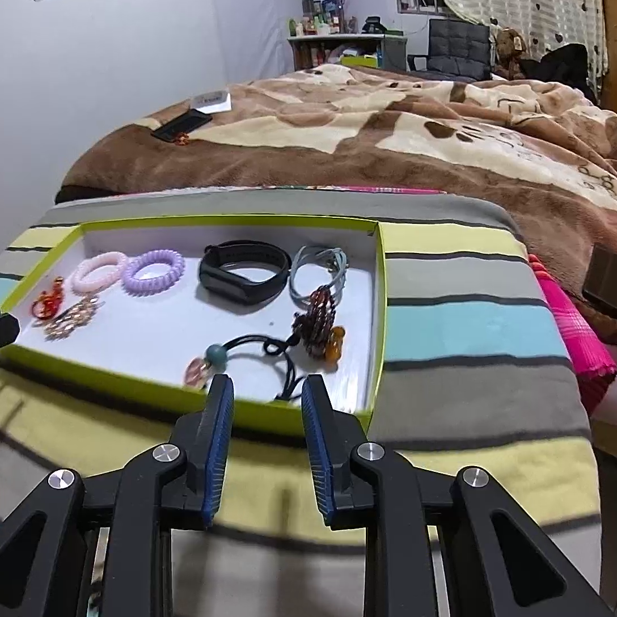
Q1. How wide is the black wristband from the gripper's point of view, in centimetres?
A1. 6.4

